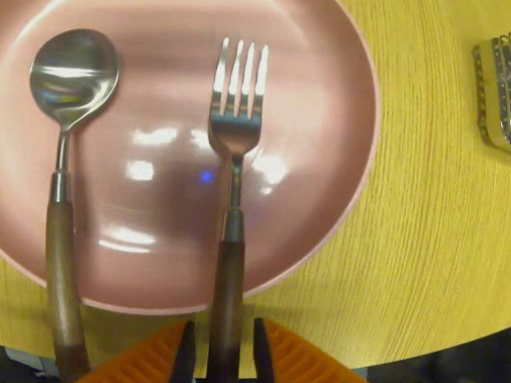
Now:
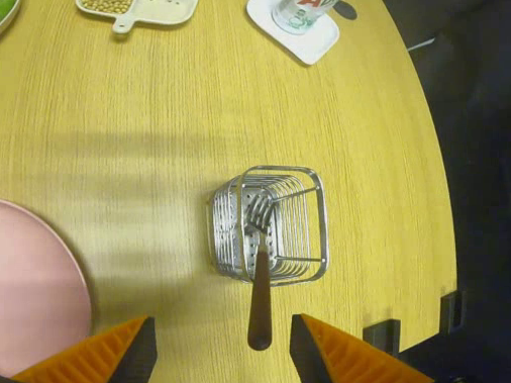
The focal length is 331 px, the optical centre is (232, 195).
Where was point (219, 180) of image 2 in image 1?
[480, 35]
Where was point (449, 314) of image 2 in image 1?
out of view
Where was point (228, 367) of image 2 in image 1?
[461, 285]
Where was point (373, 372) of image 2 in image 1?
on the gripper
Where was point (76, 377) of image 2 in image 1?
on the gripper
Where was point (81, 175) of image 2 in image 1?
out of view
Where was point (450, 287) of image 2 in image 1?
out of view
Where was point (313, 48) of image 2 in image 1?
out of view
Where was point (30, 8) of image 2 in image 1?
out of view
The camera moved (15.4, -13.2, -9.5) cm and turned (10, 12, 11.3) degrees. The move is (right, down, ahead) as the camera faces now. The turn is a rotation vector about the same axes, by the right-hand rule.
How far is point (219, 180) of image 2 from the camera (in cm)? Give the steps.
In image 1: (480, 35)
Lens distortion: too large to triangulate
Depth by eye: about 36.3 cm
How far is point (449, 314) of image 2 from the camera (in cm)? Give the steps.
In image 1: out of view, so can't triangulate
Depth by eye: about 44.5 cm
